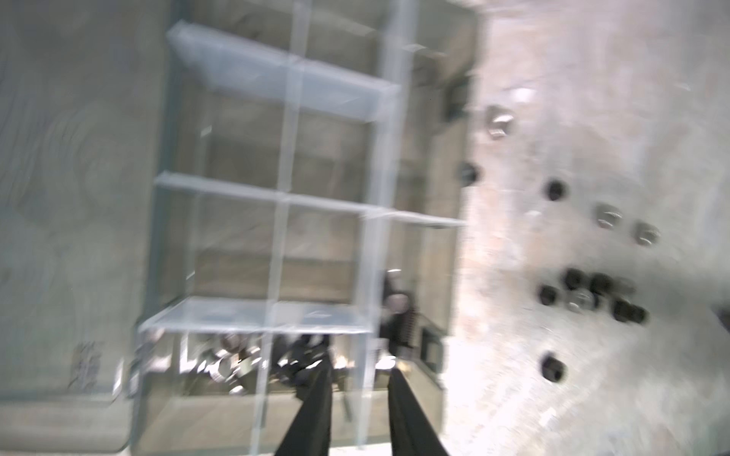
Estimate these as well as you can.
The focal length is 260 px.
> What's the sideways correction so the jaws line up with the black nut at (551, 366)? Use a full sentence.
Relative to the jaws, the side-to-side position of the black nut at (551, 366) is 19.7 centimetres to the right.
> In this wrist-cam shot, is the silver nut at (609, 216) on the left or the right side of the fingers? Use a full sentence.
Relative to my fingers, the silver nut at (609, 216) is on my right.
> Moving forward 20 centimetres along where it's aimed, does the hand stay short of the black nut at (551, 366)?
nope
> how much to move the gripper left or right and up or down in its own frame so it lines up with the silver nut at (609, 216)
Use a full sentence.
Move the gripper 27.5 centimetres to the right and 2.1 centimetres down.
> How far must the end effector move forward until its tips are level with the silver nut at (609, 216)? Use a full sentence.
Measured along the approach axis, the fingertips are short of the silver nut at (609, 216) by 19.2 centimetres.
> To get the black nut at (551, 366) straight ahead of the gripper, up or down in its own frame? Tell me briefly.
Move down.
